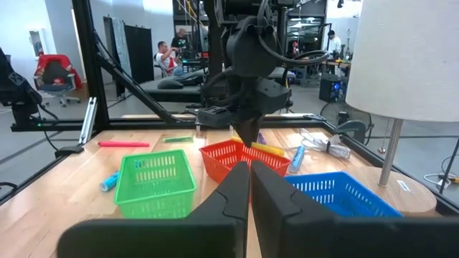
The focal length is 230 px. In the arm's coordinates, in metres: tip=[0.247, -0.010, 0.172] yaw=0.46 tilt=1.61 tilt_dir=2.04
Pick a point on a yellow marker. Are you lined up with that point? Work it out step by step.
Yellow marker: pixel (265, 147)
Spot straight below the gripper: below the picture
Error right in the picture ≈ 0.068 m
Error up in the picture ≈ 0.341 m
Picture right, in the arm's axes = (cos(yaw), sin(yaw)) = (cos(0.46), sin(0.46)) = (0.896, 0.444)
Picture up, in the arm's axes = (-sin(yaw), cos(yaw)) = (-0.444, 0.896)
Move = error right × picture right + error up × picture up = 0.068 × (0.896, 0.444) + 0.341 × (-0.444, 0.896) = (-0.090, 0.336) m
New position = tip + move = (0.247, -0.010) + (-0.090, 0.336) = (0.157, 0.326) m
Distance to move = √((-0.090)² + 0.336²) = 0.348 m
Lined up (within 0.02 m)? 0.348 ≥ 0.02, so no
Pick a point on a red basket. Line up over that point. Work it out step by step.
Red basket: pixel (226, 153)
Spot straight below the gripper: below the picture
Error right in the picture ≈ -0.012 m
Error up in the picture ≈ 0.371 m
Picture right, in the arm's axes = (cos(yaw), sin(yaw)) = (cos(0.46), sin(0.46)) = (0.896, 0.444)
Picture up, in the arm's axes = (-sin(yaw), cos(yaw)) = (-0.444, 0.896)
Move = error right × picture right + error up × picture up = -0.012 × (0.896, 0.444) + 0.371 × (-0.444, 0.896) = (-0.175, 0.327) m
New position = tip + move = (0.247, -0.010) + (-0.175, 0.327) = (0.072, 0.317) m
Distance to move = √((-0.175)² + 0.327²) = 0.371 m
Lined up already (within 0.02 m)? 0.371 ≥ 0.02, so no
